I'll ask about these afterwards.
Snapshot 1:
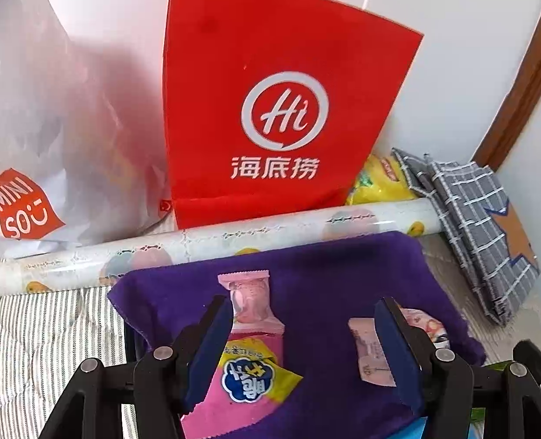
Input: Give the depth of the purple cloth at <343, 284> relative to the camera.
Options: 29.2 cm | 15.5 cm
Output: 29.2 cm
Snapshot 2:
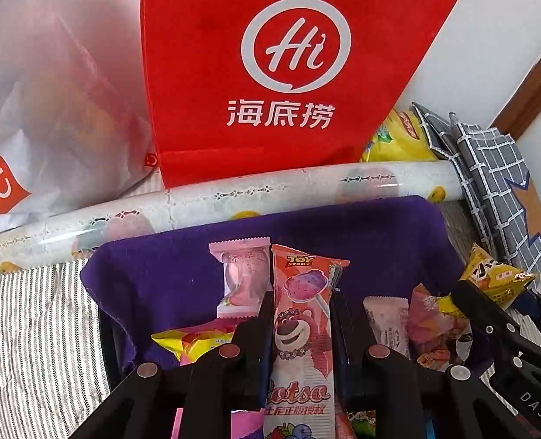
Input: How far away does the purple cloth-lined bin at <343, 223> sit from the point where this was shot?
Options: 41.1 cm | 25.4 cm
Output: 25.4 cm
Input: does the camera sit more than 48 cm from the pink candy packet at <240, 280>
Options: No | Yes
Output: No
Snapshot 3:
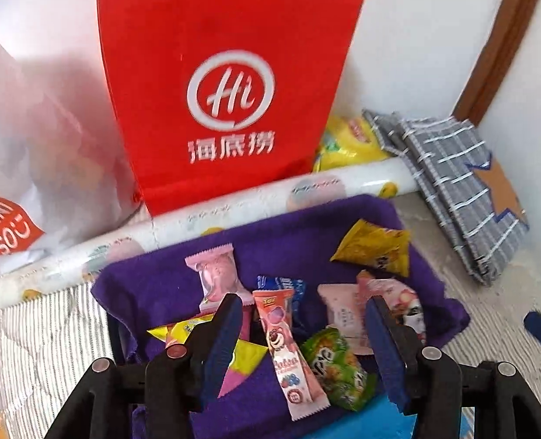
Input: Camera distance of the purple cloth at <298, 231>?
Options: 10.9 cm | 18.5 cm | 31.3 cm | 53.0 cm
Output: 31.3 cm
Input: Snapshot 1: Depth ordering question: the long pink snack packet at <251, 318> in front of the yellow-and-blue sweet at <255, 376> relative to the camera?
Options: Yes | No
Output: No
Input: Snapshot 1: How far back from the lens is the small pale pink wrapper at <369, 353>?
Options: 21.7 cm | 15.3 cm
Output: 21.7 cm
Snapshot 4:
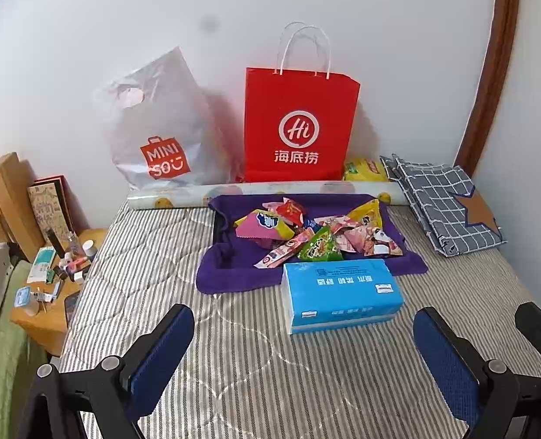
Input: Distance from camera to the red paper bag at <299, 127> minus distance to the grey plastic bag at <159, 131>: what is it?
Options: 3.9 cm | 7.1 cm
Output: 7.1 cm
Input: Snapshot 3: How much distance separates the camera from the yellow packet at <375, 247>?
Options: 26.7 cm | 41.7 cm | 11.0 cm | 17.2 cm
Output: 26.7 cm
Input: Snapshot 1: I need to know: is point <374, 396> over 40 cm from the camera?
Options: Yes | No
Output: No
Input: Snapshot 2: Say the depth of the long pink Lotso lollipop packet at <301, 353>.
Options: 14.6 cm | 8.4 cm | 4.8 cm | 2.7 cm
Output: 8.4 cm
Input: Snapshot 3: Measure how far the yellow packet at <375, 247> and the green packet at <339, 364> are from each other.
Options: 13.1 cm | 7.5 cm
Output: 13.1 cm
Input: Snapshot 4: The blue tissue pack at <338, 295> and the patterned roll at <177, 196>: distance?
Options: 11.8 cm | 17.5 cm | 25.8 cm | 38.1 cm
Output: 38.1 cm
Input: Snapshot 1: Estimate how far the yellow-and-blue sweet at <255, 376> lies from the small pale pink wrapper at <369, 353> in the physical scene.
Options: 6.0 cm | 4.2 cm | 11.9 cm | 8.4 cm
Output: 11.9 cm
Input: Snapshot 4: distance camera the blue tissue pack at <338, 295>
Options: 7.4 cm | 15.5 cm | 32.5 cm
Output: 32.5 cm
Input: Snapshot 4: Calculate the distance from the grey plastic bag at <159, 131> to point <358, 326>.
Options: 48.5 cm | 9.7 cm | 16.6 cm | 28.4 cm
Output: 48.5 cm
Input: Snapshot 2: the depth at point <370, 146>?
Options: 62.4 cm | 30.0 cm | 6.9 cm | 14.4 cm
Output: 30.0 cm
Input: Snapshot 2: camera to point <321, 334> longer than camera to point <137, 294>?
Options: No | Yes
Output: No
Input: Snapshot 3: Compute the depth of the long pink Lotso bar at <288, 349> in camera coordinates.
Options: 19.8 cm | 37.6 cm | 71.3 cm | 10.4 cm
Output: 19.8 cm
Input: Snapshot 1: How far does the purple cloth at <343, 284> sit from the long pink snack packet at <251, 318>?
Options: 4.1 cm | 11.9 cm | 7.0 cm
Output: 11.9 cm
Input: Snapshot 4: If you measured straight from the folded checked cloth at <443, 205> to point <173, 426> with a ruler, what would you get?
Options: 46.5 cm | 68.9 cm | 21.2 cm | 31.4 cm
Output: 68.9 cm
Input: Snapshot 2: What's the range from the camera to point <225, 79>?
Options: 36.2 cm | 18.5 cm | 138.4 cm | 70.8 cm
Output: 18.5 cm
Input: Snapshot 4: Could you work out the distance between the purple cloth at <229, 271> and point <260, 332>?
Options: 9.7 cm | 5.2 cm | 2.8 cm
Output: 9.7 cm
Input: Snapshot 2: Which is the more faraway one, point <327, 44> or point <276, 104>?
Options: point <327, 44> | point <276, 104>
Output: point <276, 104>
